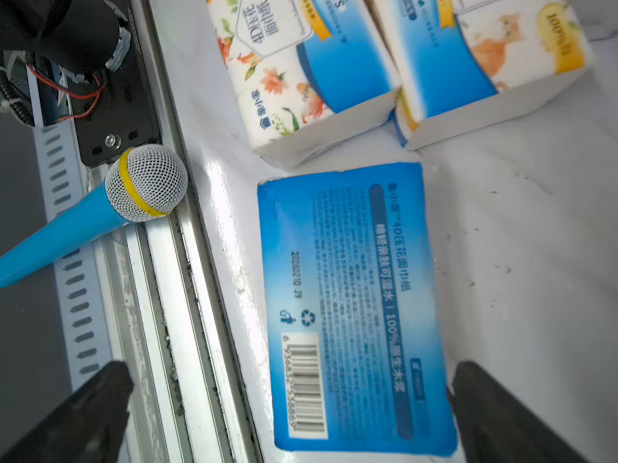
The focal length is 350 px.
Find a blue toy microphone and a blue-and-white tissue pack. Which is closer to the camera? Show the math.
Blue toy microphone: pixel (143, 190), depth ≈ 23.6 cm
Blue-and-white tissue pack: pixel (358, 366), depth ≈ 16.8 cm
Depths: 16.8 < 23.6
Closer to the camera: blue-and-white tissue pack
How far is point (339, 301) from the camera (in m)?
0.175
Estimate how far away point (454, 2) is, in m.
0.187
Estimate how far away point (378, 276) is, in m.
0.173
